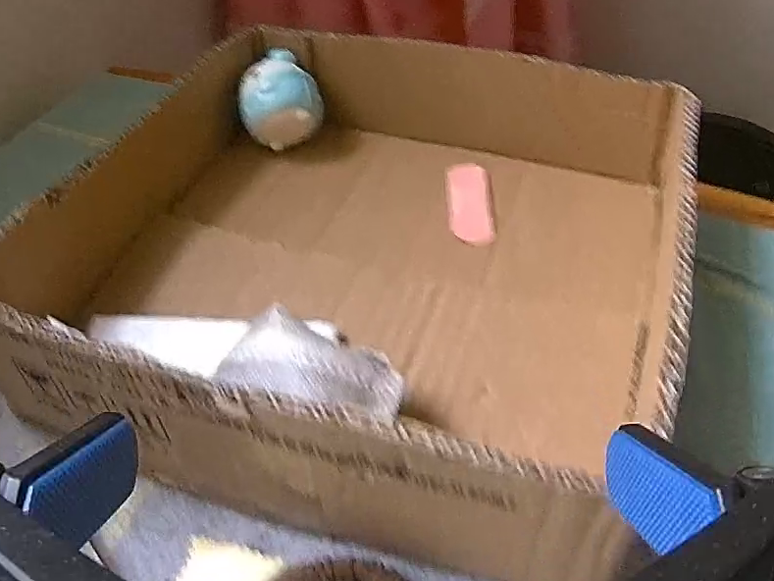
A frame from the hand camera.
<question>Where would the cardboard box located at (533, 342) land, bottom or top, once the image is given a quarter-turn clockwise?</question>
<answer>bottom</answer>
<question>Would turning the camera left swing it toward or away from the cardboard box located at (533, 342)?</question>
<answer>away from</answer>
